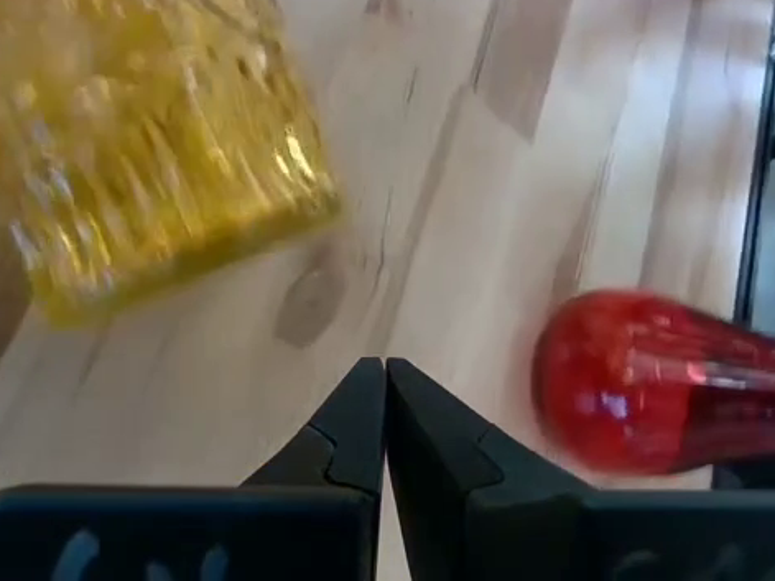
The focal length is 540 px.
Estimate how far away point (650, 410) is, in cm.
16.8
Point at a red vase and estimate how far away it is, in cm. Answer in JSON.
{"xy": [675, 392], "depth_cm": 16.4}
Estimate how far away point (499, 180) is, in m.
0.204
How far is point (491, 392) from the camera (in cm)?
19.3
